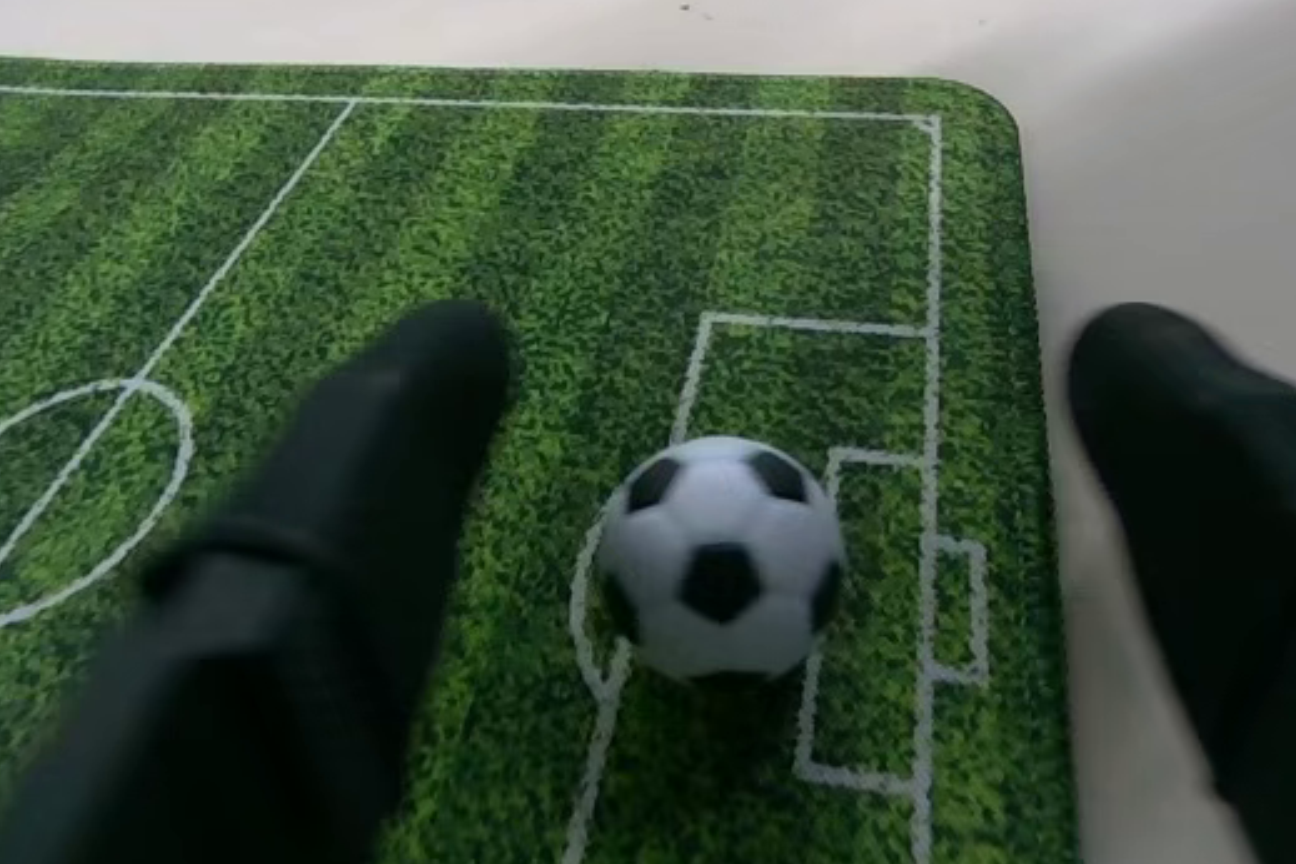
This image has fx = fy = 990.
The soccer ball has a width of 2.5 cm.
